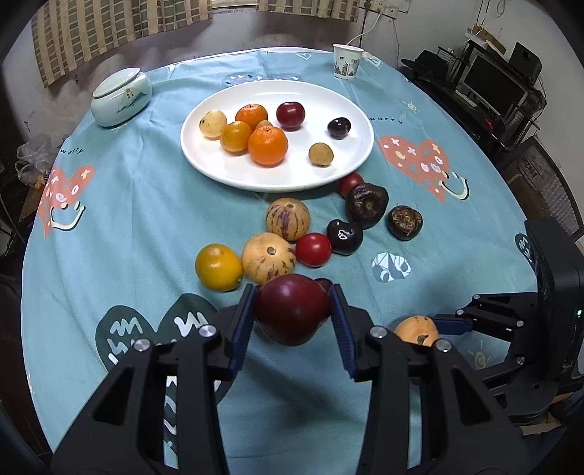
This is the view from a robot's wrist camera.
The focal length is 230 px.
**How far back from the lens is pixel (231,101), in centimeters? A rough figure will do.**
30 cm

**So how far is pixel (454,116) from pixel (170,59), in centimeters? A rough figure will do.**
138 cm

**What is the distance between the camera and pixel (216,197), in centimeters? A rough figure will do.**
23 cm

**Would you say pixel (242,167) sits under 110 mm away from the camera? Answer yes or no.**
No

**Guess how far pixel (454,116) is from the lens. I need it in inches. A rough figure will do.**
30 in

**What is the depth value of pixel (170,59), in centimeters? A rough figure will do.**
69 cm

